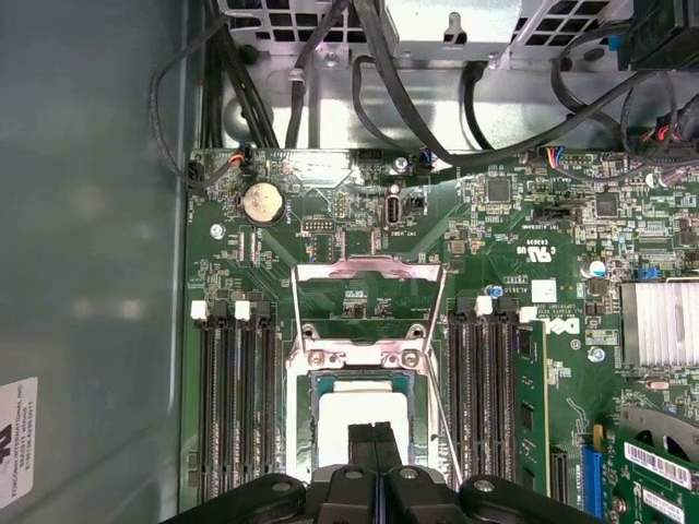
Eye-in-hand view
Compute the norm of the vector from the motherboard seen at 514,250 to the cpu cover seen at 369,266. 77mm
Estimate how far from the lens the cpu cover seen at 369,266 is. 221mm
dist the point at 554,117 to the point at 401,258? 123mm
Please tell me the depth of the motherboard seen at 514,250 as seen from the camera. 226mm
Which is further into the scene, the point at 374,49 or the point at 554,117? The point at 554,117
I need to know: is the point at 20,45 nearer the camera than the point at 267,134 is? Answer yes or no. Yes
